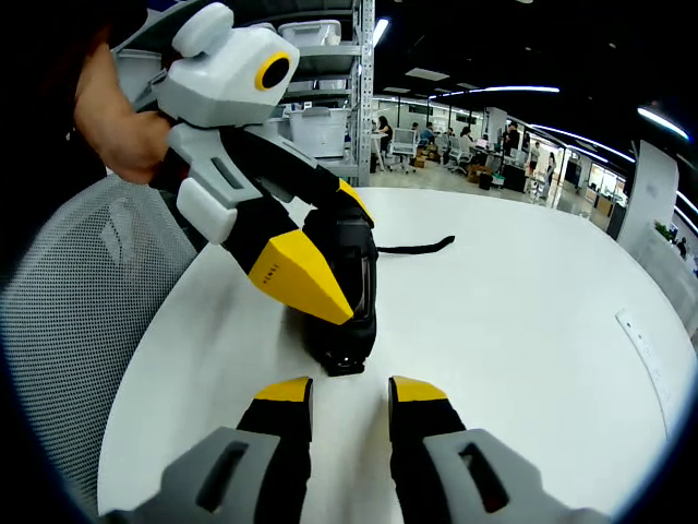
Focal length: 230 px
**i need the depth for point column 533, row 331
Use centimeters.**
About 16.0 cm.

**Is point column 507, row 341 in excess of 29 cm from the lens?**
Nope

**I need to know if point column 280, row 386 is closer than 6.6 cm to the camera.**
Nope

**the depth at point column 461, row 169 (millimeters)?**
It's roughly 4060 mm from the lens.

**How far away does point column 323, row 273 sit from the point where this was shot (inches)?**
The depth is 3.8 in.

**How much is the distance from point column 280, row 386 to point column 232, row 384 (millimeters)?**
Roughly 66 mm in a straight line.

